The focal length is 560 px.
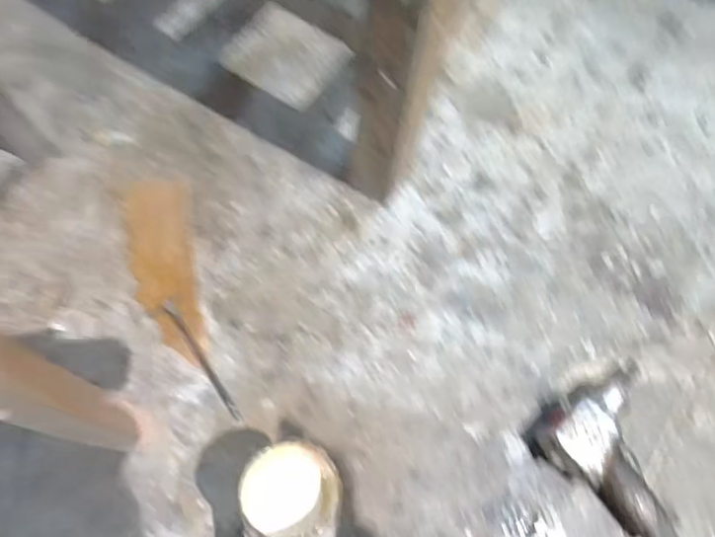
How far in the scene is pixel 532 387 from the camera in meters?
0.644

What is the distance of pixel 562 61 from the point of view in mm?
833

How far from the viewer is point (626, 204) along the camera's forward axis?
74.1cm

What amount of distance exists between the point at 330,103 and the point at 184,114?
20.3cm

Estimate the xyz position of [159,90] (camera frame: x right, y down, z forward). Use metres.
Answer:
(-0.281, -0.253, 0.789)

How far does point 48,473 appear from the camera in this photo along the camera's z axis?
57.6 centimetres

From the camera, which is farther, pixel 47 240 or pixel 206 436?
pixel 47 240

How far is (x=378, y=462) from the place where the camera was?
601 millimetres

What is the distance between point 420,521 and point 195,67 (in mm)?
667

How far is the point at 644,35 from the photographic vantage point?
85.6 cm

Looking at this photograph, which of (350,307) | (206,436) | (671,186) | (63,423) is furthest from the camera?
(671,186)

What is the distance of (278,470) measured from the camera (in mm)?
462

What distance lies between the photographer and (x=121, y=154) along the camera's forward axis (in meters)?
0.740

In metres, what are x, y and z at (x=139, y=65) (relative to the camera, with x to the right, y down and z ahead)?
(-0.316, -0.295, 0.808)

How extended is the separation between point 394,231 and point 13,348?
444mm

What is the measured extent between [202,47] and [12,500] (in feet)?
2.046

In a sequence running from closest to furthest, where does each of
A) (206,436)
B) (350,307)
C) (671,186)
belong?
(206,436) → (350,307) → (671,186)

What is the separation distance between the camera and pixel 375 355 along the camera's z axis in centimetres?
64.7

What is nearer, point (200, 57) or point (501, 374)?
point (501, 374)

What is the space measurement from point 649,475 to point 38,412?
61.2 centimetres

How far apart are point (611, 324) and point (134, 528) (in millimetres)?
583

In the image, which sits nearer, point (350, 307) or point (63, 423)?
point (63, 423)

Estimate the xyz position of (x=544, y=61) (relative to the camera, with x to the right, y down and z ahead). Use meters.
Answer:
(0.280, -0.310, 0.833)
